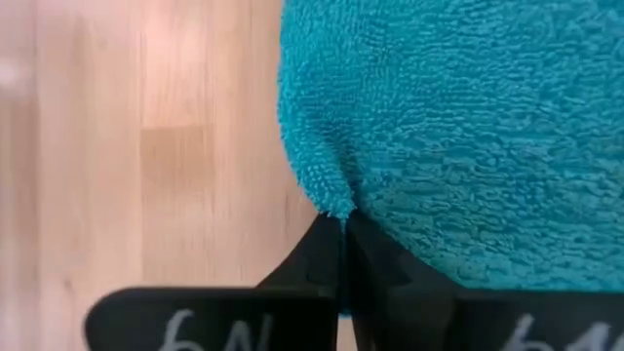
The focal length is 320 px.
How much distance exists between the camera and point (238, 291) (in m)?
0.04

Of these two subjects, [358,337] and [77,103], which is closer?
[358,337]

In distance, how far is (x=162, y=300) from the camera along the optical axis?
0.115 ft

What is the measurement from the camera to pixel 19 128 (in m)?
0.20

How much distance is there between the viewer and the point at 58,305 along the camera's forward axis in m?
0.18

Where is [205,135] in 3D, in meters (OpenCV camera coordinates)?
(-0.046, -0.018, 0.138)

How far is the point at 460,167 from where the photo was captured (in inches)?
3.81

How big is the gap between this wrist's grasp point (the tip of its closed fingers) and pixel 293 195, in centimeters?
2.4

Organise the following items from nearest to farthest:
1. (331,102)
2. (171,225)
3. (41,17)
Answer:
(331,102) → (171,225) → (41,17)

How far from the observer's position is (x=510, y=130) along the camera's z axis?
0.09 m

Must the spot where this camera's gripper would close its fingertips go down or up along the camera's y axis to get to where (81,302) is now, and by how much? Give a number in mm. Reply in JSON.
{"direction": "down", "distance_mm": 52}

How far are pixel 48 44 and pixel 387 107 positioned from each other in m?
0.21

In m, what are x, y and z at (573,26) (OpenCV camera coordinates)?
(0.073, -0.041, 0.087)

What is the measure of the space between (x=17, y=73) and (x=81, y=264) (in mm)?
134

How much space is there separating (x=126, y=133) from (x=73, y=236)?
0.236ft

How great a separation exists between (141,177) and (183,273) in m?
0.05

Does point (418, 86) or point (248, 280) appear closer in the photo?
point (418, 86)

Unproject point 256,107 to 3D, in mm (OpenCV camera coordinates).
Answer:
(-22, -27, 127)

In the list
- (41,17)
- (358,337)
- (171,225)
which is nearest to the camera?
(358,337)

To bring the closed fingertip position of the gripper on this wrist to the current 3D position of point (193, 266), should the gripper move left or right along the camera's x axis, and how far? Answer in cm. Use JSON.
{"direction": "left", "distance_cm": 6.3}

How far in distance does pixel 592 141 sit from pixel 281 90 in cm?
9.7

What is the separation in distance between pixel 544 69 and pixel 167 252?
160 mm

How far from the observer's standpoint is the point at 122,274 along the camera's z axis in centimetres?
16.0

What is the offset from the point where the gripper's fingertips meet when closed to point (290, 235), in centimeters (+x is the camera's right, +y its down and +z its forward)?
(-1.9, 0.4, 1.2)

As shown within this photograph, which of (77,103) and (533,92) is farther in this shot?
(77,103)

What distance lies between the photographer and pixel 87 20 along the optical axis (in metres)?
0.17

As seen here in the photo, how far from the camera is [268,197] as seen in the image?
12.5 centimetres
